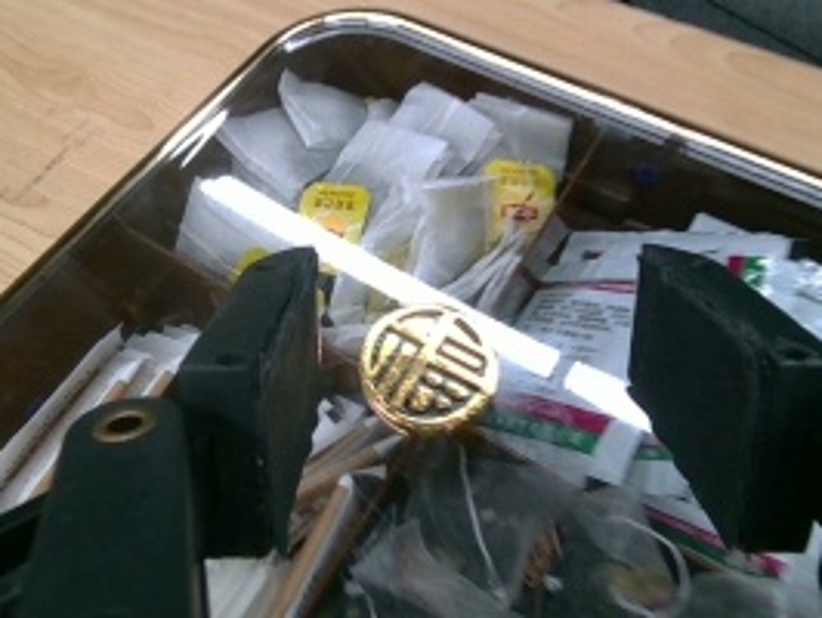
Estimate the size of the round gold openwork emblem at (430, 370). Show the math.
Actual size ~ 3.2 cm
Opposite edges: (363, 370), (495, 370)
Apparent size = 495 - 363 = 132 px
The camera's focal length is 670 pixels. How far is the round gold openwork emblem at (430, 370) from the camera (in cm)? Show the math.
Distance from the camera = focal length * actual size / apparent size = 670 * 3.2 / 132 = 16.2 cm
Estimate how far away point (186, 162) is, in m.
0.238
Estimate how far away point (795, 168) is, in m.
0.219
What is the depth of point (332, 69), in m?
0.276
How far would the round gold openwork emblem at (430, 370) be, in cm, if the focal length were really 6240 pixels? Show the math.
Distance from the camera = focal length * actual size / apparent size = 6240 * 3.2 / 132 = 151.3 cm
